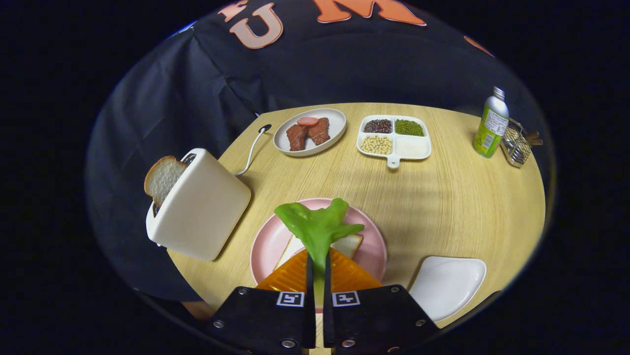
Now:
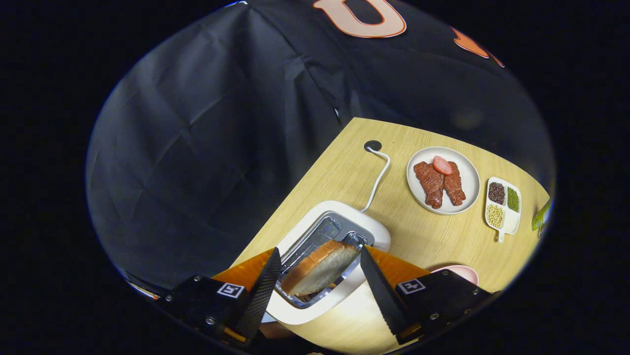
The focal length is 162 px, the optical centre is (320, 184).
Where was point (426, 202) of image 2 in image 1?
[290, 150]
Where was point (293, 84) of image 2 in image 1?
[218, 98]
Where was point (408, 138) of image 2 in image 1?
[294, 115]
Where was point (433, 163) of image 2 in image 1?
[298, 122]
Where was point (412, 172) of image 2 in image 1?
[284, 134]
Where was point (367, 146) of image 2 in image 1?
[261, 129]
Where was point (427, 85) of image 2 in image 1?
[310, 68]
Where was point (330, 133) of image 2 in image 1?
hidden
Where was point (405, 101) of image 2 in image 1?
[302, 89]
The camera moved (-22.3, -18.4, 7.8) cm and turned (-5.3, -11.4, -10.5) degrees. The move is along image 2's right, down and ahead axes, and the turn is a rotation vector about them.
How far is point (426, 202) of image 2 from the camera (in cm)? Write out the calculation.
Match in image 1: (290, 150)
Lens distortion: too large to triangulate
Depth by eye ≈ 31.6 cm
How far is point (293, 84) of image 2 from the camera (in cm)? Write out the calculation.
Match in image 1: (218, 98)
Lens distortion: too large to triangulate
Depth by eye ≈ 65.6 cm
